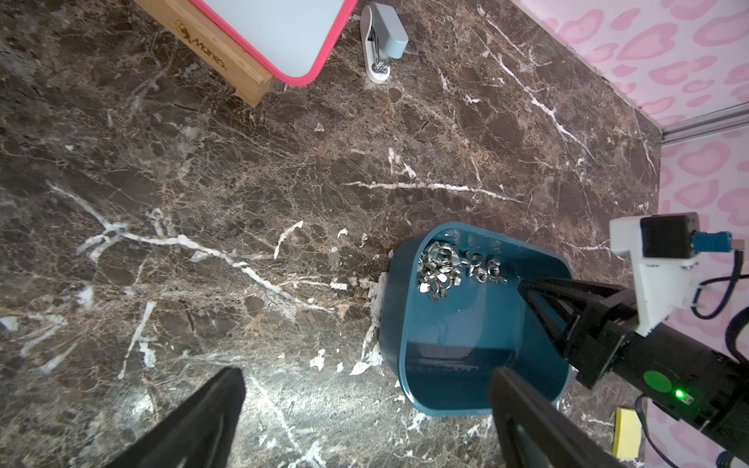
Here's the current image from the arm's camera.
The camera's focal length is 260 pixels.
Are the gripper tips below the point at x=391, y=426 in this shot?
no
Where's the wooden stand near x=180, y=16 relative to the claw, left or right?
left
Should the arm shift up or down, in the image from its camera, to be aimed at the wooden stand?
up
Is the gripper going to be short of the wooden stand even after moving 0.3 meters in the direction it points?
no
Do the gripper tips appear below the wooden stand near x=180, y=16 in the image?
yes
